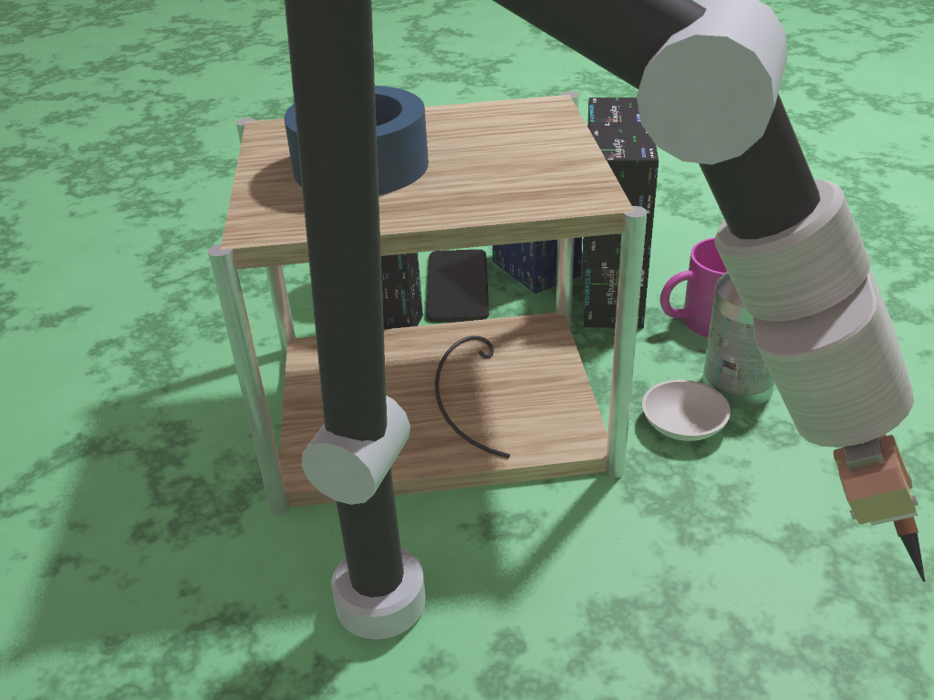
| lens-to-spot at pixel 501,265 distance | 1122mm |
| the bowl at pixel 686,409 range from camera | 894mm |
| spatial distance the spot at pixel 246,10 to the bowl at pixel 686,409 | 1573mm |
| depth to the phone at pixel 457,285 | 1083mm |
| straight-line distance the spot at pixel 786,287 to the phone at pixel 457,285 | 695mm |
